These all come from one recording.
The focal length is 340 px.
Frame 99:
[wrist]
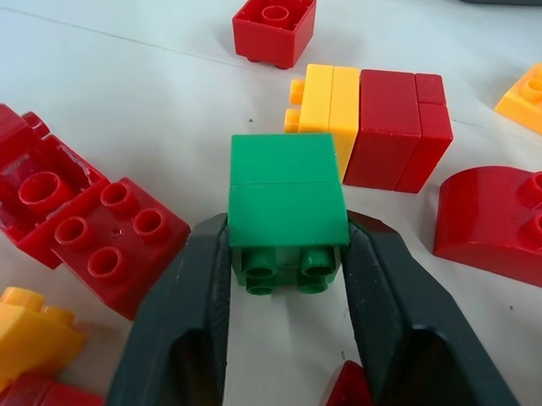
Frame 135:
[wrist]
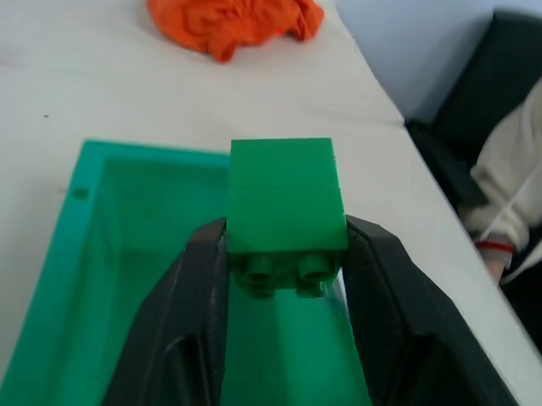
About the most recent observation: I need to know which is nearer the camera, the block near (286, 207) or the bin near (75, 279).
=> the block
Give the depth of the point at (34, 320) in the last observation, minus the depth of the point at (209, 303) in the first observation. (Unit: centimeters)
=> 5 centimetres
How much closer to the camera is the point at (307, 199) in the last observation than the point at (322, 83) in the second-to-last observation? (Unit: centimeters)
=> 4 centimetres
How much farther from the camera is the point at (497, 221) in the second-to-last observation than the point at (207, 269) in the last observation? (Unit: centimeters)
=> 4 centimetres
